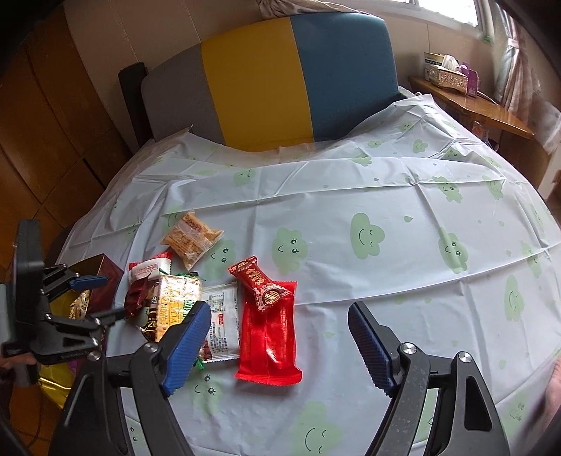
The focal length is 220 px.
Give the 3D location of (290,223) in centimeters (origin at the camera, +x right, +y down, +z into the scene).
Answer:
(1.6, -2.8, 28.9)

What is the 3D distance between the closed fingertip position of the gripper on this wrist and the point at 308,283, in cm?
11.0

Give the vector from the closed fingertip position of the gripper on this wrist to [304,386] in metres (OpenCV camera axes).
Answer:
(0.023, 0.096, 0.040)

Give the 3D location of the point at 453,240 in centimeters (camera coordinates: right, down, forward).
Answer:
(23.1, -0.6, 21.6)

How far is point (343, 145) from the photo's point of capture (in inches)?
23.44

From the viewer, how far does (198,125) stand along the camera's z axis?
789mm

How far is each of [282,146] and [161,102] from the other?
2.020ft

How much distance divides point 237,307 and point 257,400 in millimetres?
103

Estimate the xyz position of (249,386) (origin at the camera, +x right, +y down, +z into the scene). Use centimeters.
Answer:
(-2.9, 13.9, 17.7)

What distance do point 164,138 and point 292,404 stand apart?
101.9cm

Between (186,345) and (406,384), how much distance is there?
8.5cm

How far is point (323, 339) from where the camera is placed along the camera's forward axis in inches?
7.65

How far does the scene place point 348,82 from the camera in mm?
601

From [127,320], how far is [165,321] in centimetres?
13.0

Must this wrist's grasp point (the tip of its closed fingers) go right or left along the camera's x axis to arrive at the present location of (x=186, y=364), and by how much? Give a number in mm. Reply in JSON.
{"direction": "left", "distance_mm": 39}

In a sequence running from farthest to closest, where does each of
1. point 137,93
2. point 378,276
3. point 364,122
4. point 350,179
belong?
point 137,93 → point 364,122 → point 350,179 → point 378,276

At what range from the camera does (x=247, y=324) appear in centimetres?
20.6

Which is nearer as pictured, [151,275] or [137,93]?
[151,275]

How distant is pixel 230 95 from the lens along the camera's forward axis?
69.1 centimetres

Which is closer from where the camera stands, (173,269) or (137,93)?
(173,269)

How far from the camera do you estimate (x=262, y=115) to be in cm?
74.5

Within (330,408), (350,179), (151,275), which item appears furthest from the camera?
(350,179)

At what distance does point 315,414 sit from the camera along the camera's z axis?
0.150 m

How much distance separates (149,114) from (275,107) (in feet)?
2.028

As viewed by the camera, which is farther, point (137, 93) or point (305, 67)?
point (137, 93)

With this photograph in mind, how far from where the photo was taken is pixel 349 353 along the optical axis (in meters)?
0.180

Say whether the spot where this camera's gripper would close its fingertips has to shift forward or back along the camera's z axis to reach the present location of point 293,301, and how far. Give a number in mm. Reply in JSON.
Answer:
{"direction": "forward", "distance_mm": 96}
